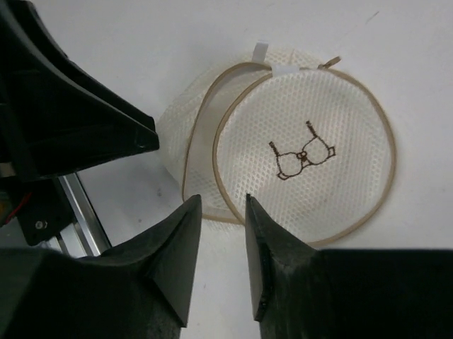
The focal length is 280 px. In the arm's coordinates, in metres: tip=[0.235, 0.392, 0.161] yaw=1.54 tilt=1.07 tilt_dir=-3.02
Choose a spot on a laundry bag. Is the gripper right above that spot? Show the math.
Laundry bag: at (276, 126)
Going straight down, the gripper lands at: (265, 210)
Gap right in the image ~ 0.019 m
Gap up in the image ~ 0.075 m
Image right, in the arm's axes = (cos(yaw), sin(yaw)) = (cos(1.54), sin(1.54)) = (0.031, 1.000)
Image up, in the arm's axes = (-sin(yaw), cos(yaw)) = (-1.000, 0.031)
Move = gap right * image right + gap up * image up = 0.019 * (0.031, 1.000) + 0.075 * (-1.000, 0.031) = (-0.074, 0.021) m
New position = tip + move = (0.235, 0.392) + (-0.074, 0.021) = (0.161, 0.413) m
Length of the move = sqrt((-0.074)**2 + 0.021**2) = 0.077 m
Lined up (within 0.02 m)? 0.077 >= 0.02, so no
